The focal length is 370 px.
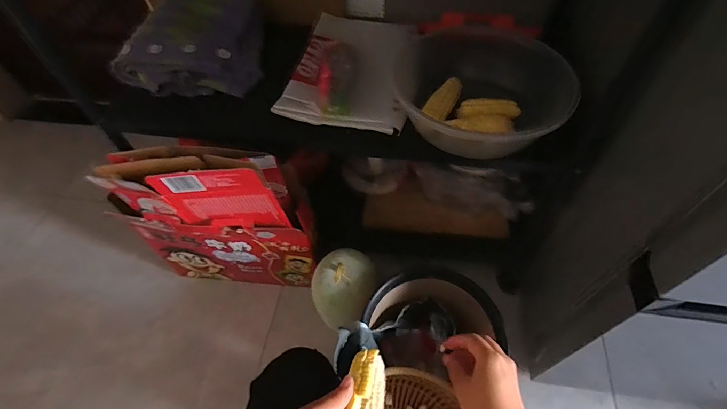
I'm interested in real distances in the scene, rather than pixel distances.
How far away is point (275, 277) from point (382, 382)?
62.4 centimetres

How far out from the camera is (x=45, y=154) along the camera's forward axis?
1374 millimetres

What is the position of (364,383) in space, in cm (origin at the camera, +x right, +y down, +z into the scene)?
(0.2, 17.3, 36.5)

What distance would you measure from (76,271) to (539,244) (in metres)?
1.28

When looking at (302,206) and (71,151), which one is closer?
(302,206)

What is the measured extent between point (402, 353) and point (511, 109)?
53.2cm

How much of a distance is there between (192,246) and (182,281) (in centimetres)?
25.5

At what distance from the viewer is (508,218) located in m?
0.91

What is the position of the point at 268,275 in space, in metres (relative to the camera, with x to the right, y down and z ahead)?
(-0.243, 0.181, 0.968)

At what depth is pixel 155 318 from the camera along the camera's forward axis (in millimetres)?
1001

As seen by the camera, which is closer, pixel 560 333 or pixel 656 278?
pixel 656 278

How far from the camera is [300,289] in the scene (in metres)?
1.00

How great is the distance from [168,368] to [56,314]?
396 millimetres

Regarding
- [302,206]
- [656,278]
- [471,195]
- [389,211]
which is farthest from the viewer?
[389,211]

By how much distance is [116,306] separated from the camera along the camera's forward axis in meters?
1.04

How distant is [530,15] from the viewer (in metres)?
0.80

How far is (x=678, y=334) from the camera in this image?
0.84 m

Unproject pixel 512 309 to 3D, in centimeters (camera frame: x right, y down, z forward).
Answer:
(38.0, 26.7, 94.7)

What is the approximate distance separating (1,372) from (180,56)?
888 mm

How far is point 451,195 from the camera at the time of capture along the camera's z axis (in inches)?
33.54

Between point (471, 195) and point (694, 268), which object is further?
point (471, 195)

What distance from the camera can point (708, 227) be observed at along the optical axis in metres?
0.37

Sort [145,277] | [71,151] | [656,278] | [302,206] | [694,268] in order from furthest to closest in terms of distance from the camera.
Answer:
[71,151] → [145,277] → [302,206] → [656,278] → [694,268]
